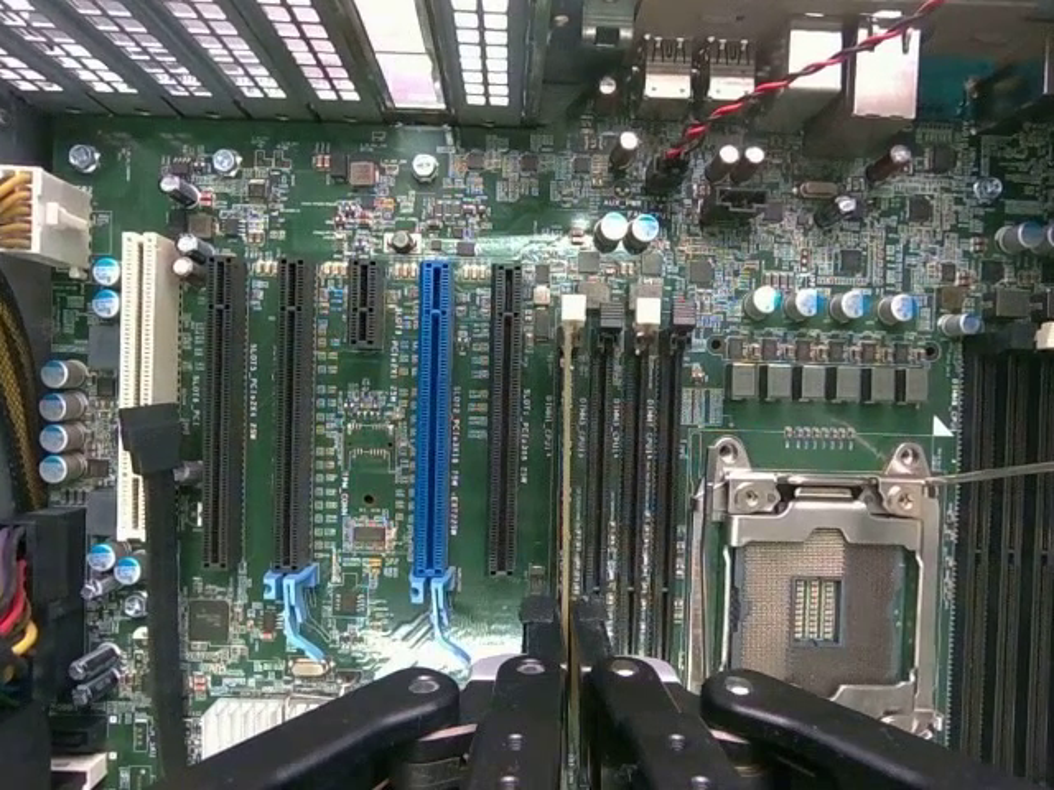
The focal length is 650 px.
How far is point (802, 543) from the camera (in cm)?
19.3
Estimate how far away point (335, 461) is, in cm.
19.3
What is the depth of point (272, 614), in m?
0.193
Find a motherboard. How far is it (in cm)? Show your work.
Location: (473, 366)
Edges: (81, 439), (959, 433)
Size in pixels = √((959 − 81)² + (439 − 433)²) = 878 px
Actual size ≈ 26.4 cm
Depth = focal length × actual size / size in pixels = 650 × 26.4 / 878 = 19.5 cm
